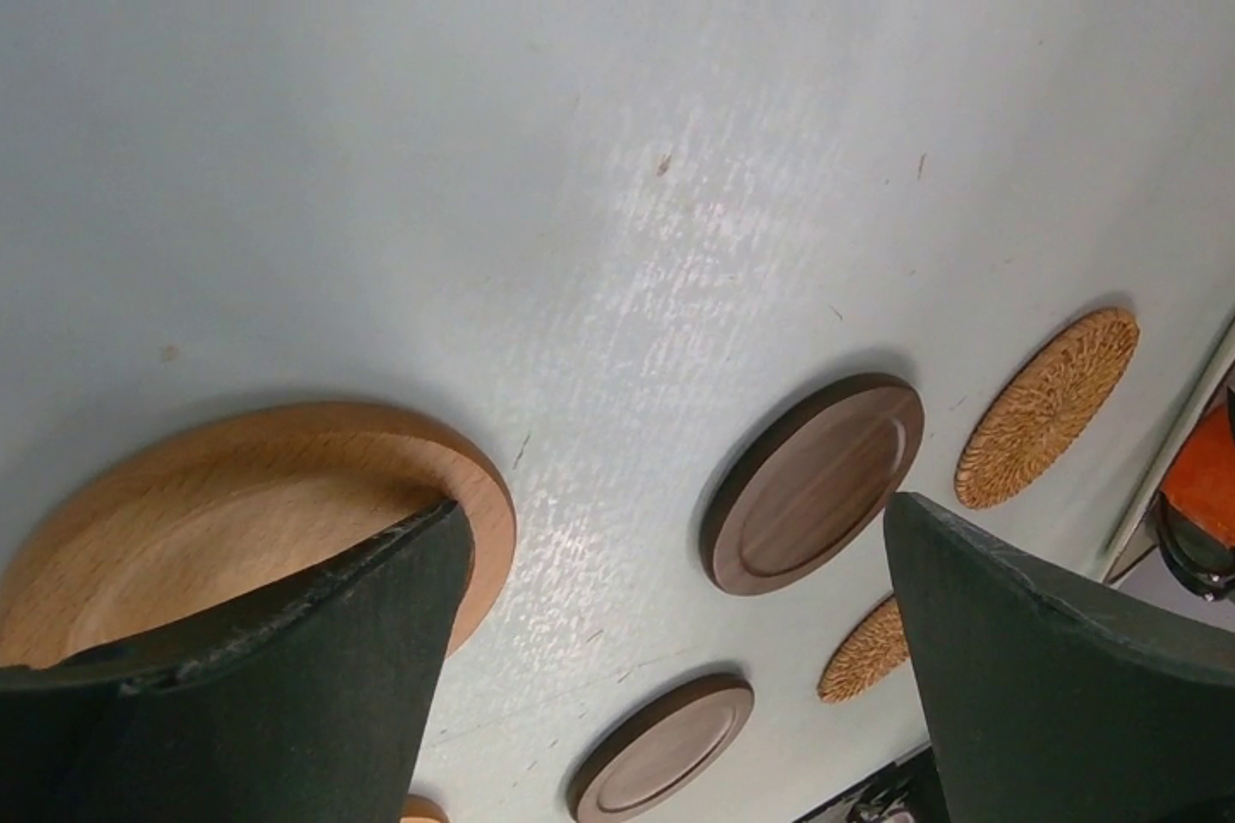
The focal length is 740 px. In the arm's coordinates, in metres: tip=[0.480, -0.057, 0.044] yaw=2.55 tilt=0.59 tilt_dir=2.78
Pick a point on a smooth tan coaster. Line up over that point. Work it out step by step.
Smooth tan coaster: at (270, 487)
Going straight down, the gripper lands at: (594, 418)
Offset right in the image ≈ -0.064 m
Offset up in the image ≈ 0.021 m, after correcting for the viewing angle (in raw pixels, the point is below the landing spot)
Image right, in the arm's axes = (cos(yaw), sin(yaw)) = (cos(2.55), sin(2.55)) = (-0.830, 0.558)
Image up, in the arm's axes = (-sin(yaw), cos(yaw)) = (-0.558, -0.830)
Move = offset right · image right + offset up · image up = -0.064 · (-0.830, 0.558) + 0.021 · (-0.558, -0.830) = (0.041, -0.053) m
New position = tip + move = (0.480, -0.057) + (0.041, -0.053) = (0.521, -0.110) m
Distance to move = √(0.041² + (-0.053)²) = 0.067 m
Lined up before moving (within 0.02 m)? 0.067 ≥ 0.02, so no
